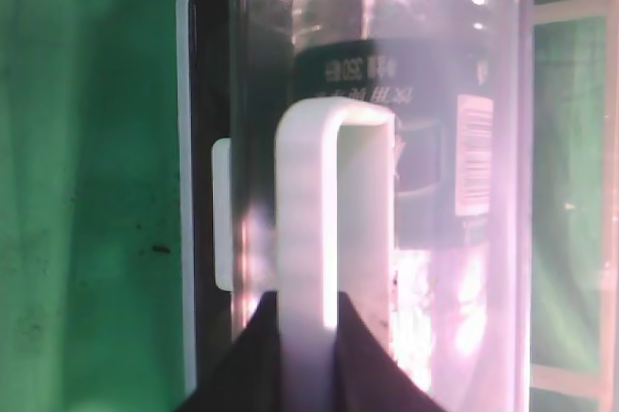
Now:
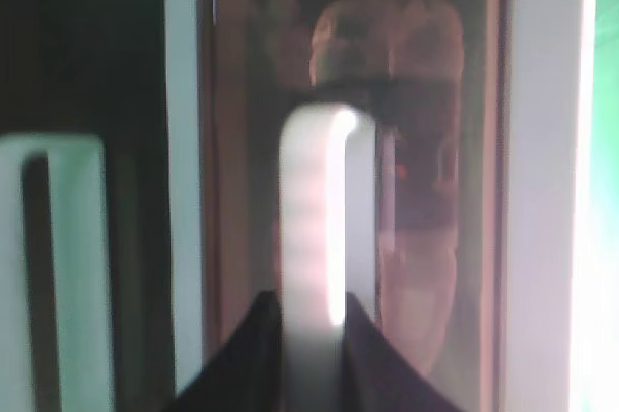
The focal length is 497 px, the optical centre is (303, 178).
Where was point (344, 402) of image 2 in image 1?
on the gripper
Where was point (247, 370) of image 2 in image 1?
on the gripper
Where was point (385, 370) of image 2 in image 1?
on the gripper
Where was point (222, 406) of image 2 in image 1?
on the gripper
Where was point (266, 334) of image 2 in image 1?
on the gripper
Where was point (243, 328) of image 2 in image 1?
on the gripper
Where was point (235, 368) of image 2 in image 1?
on the gripper
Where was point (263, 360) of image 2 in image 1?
on the gripper
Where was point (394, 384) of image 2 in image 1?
on the gripper
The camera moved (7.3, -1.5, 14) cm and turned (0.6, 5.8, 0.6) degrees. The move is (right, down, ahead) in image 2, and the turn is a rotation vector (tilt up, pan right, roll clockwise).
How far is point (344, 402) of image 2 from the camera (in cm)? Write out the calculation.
In image 1: it moves with the camera, so can't triangulate
Depth ≈ 9.3 cm
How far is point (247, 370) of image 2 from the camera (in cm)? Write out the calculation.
In image 1: it moves with the camera, so can't triangulate
Depth ≈ 8.1 cm
